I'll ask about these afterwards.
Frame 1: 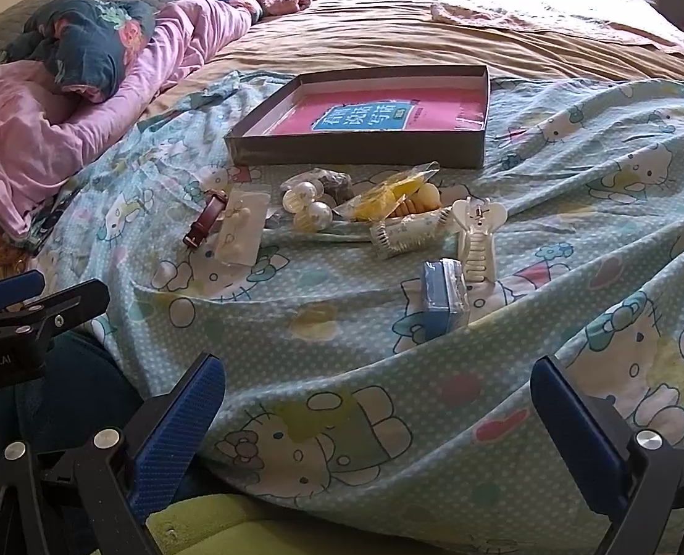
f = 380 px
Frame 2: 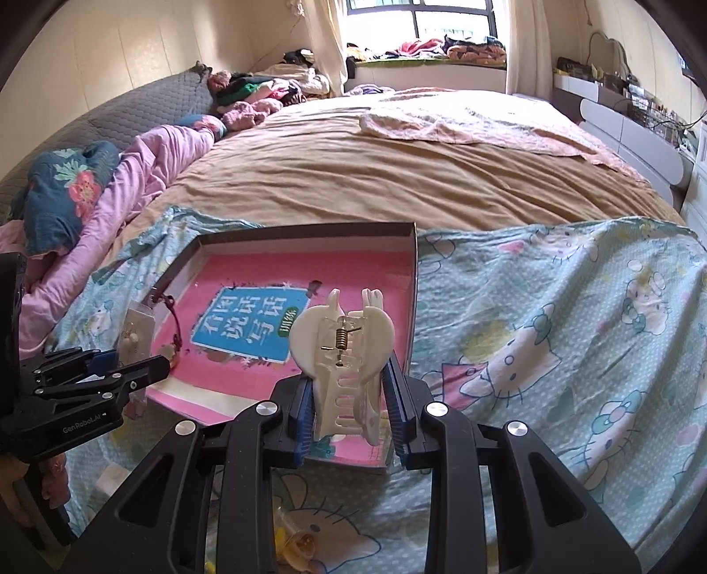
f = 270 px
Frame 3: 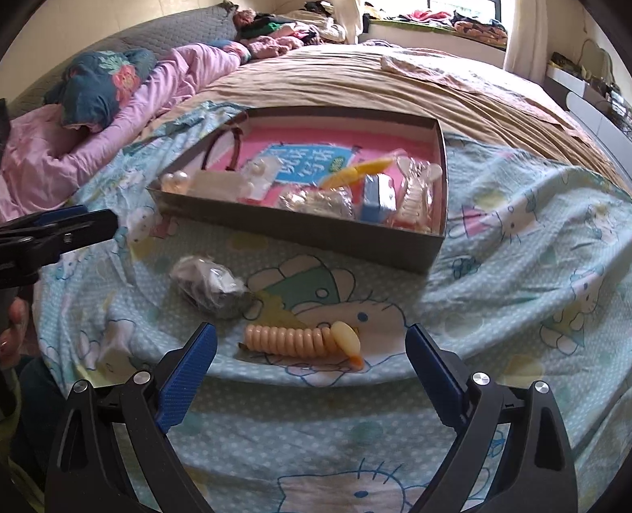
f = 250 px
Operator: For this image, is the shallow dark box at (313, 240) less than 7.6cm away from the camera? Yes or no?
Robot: no
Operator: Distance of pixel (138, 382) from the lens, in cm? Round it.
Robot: about 6cm
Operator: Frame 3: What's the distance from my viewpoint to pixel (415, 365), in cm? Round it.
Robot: about 9cm
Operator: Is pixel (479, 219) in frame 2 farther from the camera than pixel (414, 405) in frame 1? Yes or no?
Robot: yes
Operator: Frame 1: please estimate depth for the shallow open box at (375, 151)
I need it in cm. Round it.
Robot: about 37cm
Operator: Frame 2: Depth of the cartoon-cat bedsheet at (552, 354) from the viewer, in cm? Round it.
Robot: about 17cm
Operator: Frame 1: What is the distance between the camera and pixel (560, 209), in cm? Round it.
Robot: about 28cm
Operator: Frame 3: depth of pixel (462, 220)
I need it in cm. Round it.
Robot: about 19cm
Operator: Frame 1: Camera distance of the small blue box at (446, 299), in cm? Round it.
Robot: about 21cm
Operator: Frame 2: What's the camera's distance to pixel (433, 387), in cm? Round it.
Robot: about 18cm
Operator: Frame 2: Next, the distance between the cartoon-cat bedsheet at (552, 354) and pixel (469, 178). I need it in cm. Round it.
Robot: about 31cm
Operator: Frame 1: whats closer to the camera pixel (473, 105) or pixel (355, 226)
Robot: pixel (355, 226)
